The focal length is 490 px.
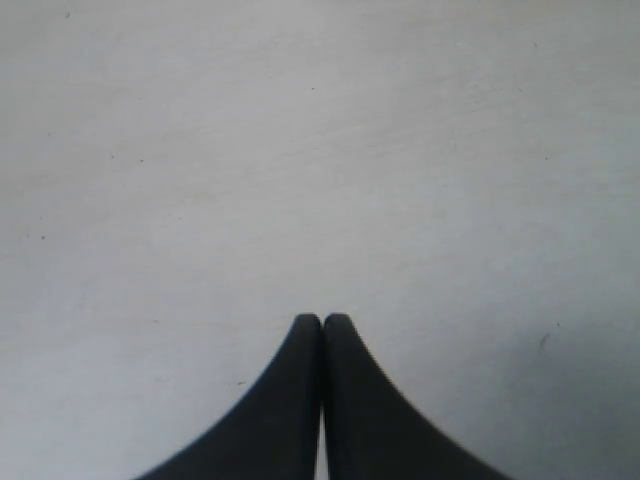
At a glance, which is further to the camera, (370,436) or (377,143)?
(377,143)

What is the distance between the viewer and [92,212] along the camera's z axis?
25.1 centimetres

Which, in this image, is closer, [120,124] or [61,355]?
[61,355]

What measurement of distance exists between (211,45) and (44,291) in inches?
6.56

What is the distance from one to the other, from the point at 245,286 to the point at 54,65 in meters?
0.186

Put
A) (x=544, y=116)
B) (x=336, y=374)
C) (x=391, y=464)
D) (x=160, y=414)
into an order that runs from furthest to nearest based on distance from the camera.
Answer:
(x=544, y=116)
(x=160, y=414)
(x=336, y=374)
(x=391, y=464)

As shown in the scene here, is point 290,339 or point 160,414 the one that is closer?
point 290,339

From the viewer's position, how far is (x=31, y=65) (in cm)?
29.7

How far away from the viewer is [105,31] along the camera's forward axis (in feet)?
1.008

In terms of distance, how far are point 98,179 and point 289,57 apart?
128 millimetres

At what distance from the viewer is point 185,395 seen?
0.209m

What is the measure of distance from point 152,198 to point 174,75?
3.22 inches

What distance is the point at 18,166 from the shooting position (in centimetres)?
26.5

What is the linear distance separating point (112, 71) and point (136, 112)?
3.6 cm

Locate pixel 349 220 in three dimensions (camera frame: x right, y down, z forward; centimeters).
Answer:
(1.5, 0.1, 24.3)

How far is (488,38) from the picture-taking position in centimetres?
29.4

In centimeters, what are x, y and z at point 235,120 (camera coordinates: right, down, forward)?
(-4.6, -5.4, 27.3)

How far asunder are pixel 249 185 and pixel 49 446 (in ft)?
0.467

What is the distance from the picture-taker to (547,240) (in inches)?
9.25

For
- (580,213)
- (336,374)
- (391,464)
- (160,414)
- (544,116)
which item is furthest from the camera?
(544,116)

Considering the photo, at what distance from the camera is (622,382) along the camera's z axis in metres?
0.206

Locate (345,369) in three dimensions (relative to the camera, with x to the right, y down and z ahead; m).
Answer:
(0.005, 0.027, 0.089)

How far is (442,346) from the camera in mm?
215
